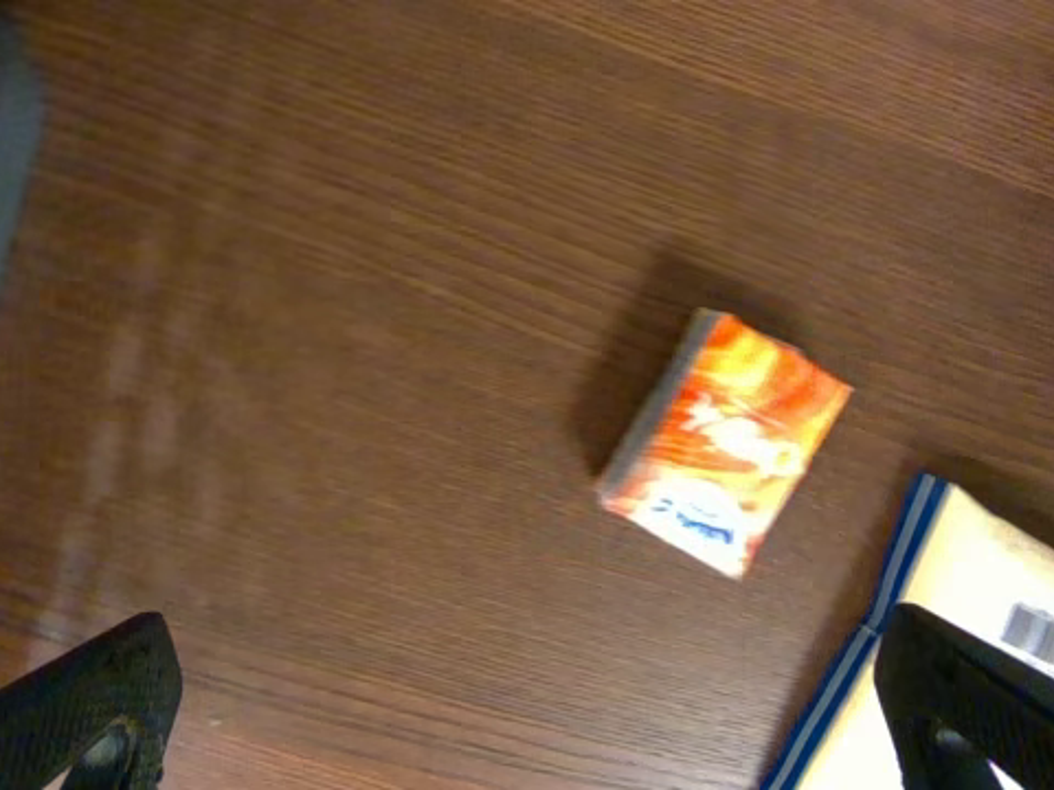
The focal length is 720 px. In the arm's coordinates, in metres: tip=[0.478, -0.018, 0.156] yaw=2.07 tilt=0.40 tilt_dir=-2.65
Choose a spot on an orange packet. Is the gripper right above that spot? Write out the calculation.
Orange packet: at (734, 420)
Spot straight below the gripper: (528, 465)
Offset right in the picture ~ 0.066 m
Offset up in the picture ~ 0.020 m
Picture right, in the arm's axes = (cos(yaw), sin(yaw)) = (cos(2.07), sin(2.07)) = (-0.479, 0.878)
Picture up, in the arm's axes = (-sin(yaw), cos(yaw)) = (-0.878, -0.479)
Move = offset right * picture right + offset up * picture up = 0.066 * (-0.479, 0.878) + 0.020 * (-0.878, -0.479) = (-0.049, 0.048) m
New position = tip + move = (0.478, -0.018) + (-0.049, 0.048) = (0.429, 0.030) m
Length of the move = sqrt((-0.049)**2 + 0.048**2) = 0.069 m
Lined up (within 0.02 m)? 0.069 >= 0.02, so no
